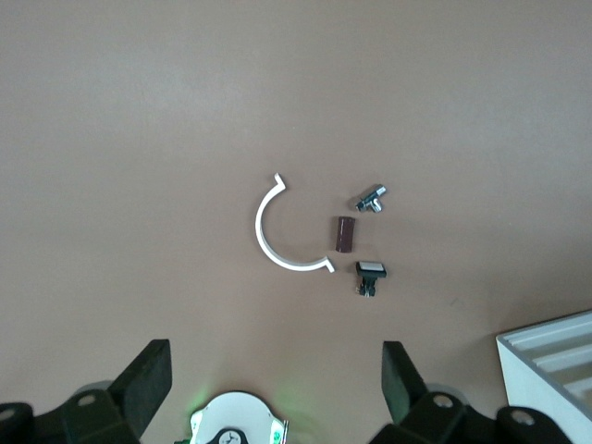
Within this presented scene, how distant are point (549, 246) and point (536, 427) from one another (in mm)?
702

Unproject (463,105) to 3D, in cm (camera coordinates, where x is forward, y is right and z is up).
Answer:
(60.7, 28.1, 20.5)

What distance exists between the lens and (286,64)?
23.23 inches

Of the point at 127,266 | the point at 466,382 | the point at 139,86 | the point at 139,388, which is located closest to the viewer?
the point at 139,388

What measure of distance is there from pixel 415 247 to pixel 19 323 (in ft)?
2.52

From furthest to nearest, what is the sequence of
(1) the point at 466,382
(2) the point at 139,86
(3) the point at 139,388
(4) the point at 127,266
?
1. (1) the point at 466,382
2. (4) the point at 127,266
3. (2) the point at 139,86
4. (3) the point at 139,388

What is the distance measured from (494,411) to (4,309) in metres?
1.00

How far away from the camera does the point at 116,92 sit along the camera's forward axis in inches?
23.52

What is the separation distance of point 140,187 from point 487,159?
0.61 meters

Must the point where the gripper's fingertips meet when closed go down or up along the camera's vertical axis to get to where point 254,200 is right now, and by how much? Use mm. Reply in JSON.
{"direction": "up", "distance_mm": 108}

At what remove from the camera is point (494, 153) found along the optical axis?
0.62 metres

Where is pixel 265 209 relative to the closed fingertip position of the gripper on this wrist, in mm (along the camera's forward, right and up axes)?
(478, -49, 92)

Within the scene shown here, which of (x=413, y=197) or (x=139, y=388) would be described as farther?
(x=413, y=197)

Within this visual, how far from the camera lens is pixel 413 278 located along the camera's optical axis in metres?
0.67

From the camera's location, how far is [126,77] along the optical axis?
0.59m

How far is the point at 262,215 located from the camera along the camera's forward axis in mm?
642

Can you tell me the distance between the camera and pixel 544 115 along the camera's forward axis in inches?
24.07

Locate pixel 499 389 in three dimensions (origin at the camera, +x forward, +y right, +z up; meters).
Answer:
(0.727, 0.410, -0.336)

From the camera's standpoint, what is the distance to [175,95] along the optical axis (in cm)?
59.9

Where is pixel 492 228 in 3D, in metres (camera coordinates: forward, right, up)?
(0.654, 0.355, -0.005)

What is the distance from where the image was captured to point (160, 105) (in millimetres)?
603

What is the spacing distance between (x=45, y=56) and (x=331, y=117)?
0.48 metres

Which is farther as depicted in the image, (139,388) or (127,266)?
(127,266)

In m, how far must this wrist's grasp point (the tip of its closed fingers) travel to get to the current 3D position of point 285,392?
0.62

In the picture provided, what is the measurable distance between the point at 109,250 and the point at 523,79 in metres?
0.79

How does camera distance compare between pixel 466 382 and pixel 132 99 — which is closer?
pixel 132 99

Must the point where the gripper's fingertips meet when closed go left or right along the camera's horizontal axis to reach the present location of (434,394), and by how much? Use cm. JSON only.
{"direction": "right", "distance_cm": 5.1}
